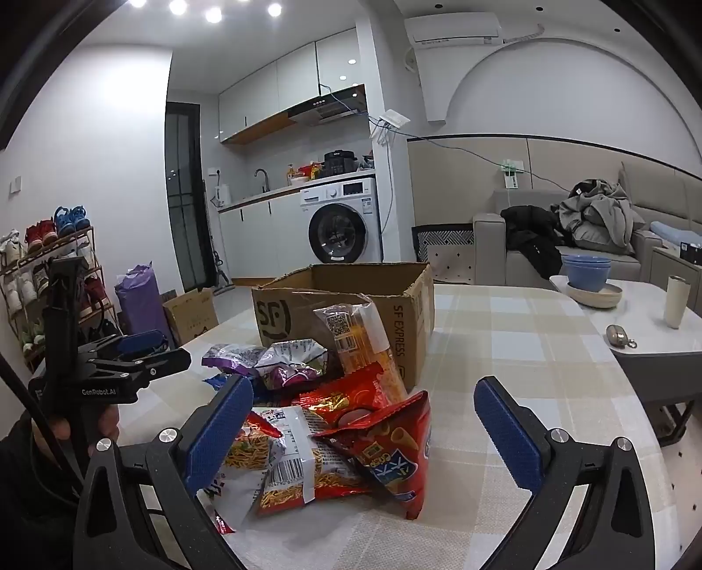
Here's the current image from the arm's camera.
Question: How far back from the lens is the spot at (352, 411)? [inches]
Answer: 7.0 inches

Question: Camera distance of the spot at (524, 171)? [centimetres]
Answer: 213.3 centimetres

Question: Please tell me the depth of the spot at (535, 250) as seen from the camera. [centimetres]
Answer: 143.5 centimetres

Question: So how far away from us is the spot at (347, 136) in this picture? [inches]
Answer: 108.2 inches

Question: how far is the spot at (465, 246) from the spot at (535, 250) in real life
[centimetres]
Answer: 113.7 centimetres

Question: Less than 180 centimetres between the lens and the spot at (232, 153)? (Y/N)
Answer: N

